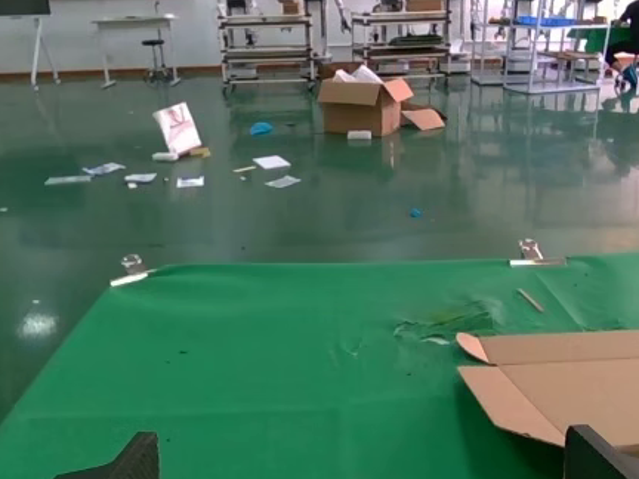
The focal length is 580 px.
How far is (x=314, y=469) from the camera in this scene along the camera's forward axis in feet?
1.595

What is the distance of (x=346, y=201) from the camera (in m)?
3.050

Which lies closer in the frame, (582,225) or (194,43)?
(582,225)

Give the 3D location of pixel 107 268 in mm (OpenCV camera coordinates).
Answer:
(-851, 113, 2373)

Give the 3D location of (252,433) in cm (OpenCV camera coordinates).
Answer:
(-5.9, 17.2, 52.7)

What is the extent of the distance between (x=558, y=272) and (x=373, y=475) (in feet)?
1.481

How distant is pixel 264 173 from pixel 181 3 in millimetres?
3199

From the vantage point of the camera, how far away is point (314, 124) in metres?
4.481

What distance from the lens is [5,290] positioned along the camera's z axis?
223.4cm

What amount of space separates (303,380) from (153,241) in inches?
88.73

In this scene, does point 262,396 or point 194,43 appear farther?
point 194,43

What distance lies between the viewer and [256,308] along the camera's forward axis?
2.373 ft

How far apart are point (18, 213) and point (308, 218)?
1450 mm

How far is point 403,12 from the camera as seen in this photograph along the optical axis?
17.246ft

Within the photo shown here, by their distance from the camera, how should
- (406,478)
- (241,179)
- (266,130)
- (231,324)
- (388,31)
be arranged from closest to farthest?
(406,478)
(231,324)
(241,179)
(266,130)
(388,31)

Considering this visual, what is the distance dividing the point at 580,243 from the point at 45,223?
2.500 meters

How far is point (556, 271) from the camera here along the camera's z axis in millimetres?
798

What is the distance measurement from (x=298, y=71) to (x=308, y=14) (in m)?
0.573

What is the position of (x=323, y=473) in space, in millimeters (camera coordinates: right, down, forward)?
(3, 189, 480)

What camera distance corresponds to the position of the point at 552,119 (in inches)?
176.41

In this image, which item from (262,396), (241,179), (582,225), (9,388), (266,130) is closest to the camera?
(262,396)

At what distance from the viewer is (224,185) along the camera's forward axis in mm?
3321
